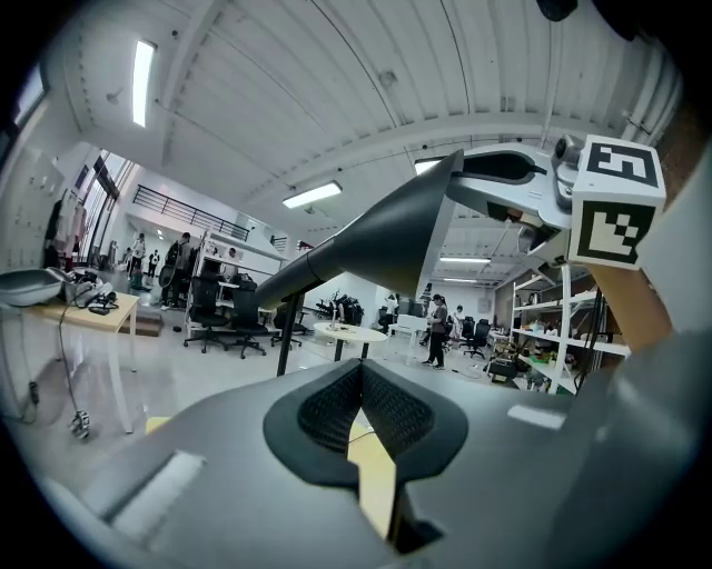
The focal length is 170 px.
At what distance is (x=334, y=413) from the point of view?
0.078 metres

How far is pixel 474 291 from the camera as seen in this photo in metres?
7.470

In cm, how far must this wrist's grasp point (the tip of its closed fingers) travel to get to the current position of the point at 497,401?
7.7

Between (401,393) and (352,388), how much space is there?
0.035 meters

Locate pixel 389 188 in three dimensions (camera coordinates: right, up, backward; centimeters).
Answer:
(69.6, 238.6, -405.4)

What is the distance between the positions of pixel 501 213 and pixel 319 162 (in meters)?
4.328

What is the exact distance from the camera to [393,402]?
0.245ft

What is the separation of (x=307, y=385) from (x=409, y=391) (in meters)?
0.050

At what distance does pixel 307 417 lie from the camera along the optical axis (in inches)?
2.42

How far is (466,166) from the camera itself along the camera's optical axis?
14.8 cm

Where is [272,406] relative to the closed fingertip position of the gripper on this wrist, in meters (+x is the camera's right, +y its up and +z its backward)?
(-0.045, 0.001, 0.055)

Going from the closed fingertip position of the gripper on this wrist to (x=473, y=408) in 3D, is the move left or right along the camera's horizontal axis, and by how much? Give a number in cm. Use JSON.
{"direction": "right", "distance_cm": 3.6}

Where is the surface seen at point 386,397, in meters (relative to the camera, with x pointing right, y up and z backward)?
(0.012, -0.063, -0.079)

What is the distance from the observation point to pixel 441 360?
499.7 cm

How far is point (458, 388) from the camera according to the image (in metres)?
0.066

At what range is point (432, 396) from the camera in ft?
0.211

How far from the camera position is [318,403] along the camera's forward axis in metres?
0.069

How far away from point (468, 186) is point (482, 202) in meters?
0.021

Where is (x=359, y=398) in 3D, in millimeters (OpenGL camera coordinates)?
(-2, -78, -97)

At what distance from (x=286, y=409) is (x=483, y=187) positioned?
20.7 cm
